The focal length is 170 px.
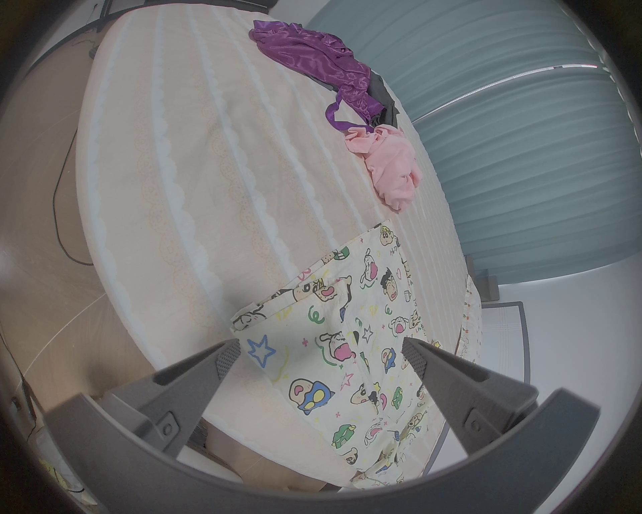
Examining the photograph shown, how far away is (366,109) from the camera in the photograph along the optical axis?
370mm

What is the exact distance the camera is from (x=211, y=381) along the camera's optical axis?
0.063 meters

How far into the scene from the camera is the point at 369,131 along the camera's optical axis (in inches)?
13.52

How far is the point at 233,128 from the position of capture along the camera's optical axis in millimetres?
162

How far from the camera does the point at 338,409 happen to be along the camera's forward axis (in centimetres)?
17.3

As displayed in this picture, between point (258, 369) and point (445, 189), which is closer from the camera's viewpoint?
point (258, 369)

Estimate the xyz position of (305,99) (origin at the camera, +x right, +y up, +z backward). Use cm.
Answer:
(-2.8, 29.4, -25.4)

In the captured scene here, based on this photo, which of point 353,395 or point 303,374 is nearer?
point 303,374

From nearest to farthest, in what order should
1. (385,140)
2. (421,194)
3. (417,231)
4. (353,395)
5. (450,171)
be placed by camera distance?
(353,395), (385,140), (417,231), (421,194), (450,171)

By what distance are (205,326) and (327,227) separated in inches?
7.06

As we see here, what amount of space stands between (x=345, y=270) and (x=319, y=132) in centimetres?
23.8

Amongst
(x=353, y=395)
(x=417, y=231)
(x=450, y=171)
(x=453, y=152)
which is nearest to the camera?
(x=353, y=395)

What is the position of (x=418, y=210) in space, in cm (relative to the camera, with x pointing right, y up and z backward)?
(30.8, 14.6, -48.9)

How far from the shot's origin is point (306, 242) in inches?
8.00

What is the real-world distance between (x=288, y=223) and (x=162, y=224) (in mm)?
125

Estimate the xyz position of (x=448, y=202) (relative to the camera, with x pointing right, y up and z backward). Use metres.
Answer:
(1.097, 0.464, -1.229)

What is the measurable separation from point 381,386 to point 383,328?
10.4cm

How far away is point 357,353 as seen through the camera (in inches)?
7.54

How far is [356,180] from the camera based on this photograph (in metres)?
0.298

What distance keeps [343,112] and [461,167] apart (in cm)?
131.4

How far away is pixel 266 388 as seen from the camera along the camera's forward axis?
139 mm

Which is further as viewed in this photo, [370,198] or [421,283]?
[421,283]
